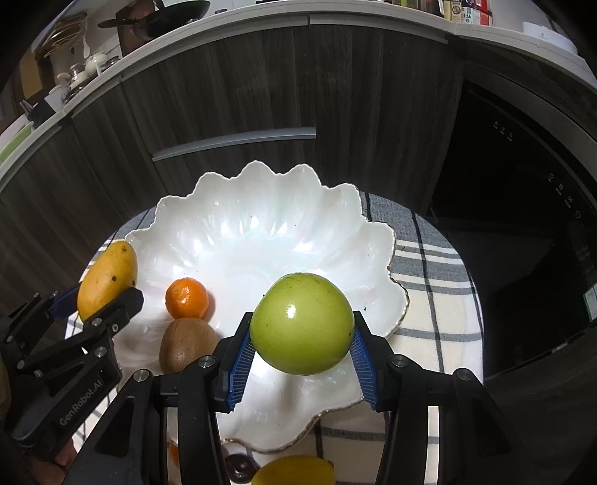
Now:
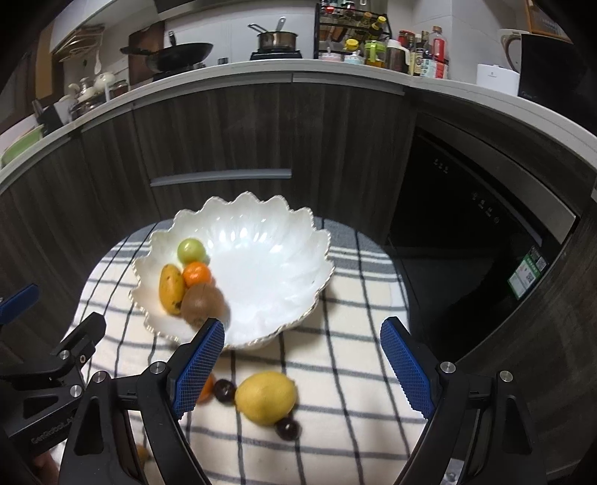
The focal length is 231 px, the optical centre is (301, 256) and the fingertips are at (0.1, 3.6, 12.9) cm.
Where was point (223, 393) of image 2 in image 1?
[238, 472]
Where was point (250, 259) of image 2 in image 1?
[266, 262]
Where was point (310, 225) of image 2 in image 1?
[358, 212]
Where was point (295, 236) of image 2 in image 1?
[332, 227]
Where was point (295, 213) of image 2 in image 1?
[331, 192]
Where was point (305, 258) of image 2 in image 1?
[350, 265]
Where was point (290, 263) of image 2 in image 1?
[325, 269]
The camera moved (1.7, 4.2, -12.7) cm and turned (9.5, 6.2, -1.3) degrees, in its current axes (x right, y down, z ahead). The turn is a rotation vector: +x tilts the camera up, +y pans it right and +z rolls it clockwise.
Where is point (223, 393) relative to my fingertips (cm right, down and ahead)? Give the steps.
Same point in image 1: (238, 472)
Lens distortion: too large to triangulate
Estimated depth ≈ 20.3 cm
Right of the camera ≈ -8.3 cm
Down from the camera ≈ 14.4 cm
From the fingertips = (right, down, depth) - fingertips = (-8.3, 14.4, 20.3) - (0.1, 3.6, 12.9) = (-8.4, 10.8, 7.4) cm
Would closing now pinch that exact spot? no
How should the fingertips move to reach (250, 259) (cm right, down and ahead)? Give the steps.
Same point in image 1: (266, 262)
Lens distortion: small
Corrected for the turn = (266, 262) rotated by (-9.5, -6.2, 1.3) degrees = (238, 300)
Parallax in y = 300 - 259 = 41 px
Pixels from centre = 300 - 256 = 44 px
Depth = (focal length × move down - pixels from centre × move ahead) / parallax = (231 × 4.2 - 44 × (-12.7)) / 41 = (970.2 - (-558.8)) / 41 = 1529 / 41 = 37.3 cm
Right of the camera ≈ -8.4 cm
Down from the camera ≈ 0.5 cm
From the fingertips = (right, down, depth) - fingertips = (-8.4, 0.5, 37.3) - (0.1, 3.6, 12.9) = (-8.5, -3.1, 24.4) cm
Would closing now pinch that exact spot? no
